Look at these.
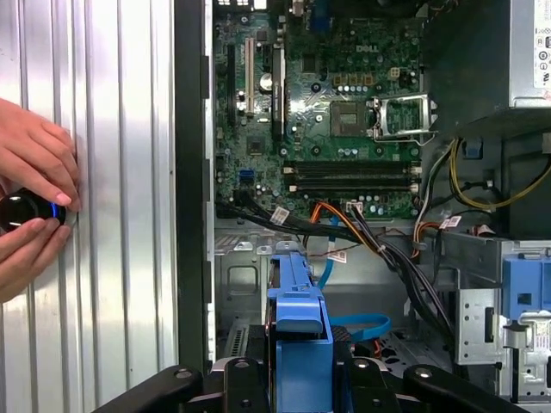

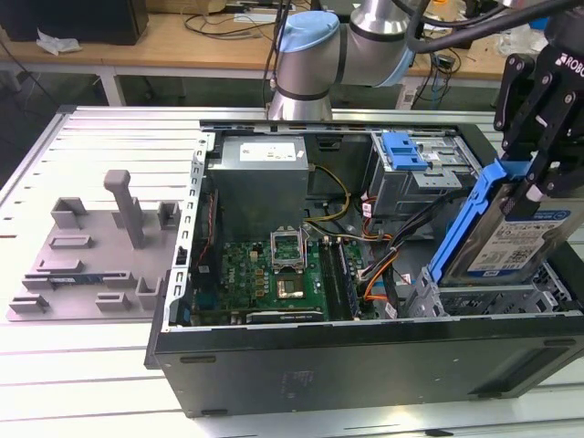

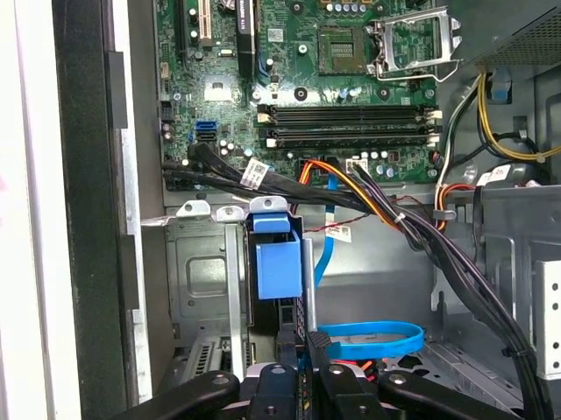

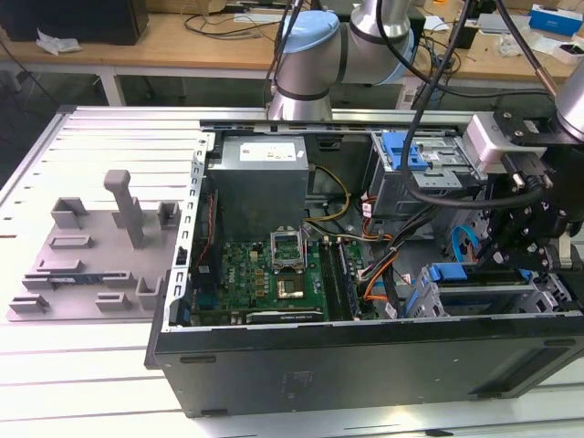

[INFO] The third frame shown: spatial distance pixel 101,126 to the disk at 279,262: 95 mm.
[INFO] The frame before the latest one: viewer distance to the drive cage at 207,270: 312 mm.
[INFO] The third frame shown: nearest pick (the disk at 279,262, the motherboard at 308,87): The disk.
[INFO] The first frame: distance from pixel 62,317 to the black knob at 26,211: 147 mm.
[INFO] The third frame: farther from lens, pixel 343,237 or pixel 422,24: Pixel 422,24.
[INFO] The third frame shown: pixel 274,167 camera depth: 302 mm.
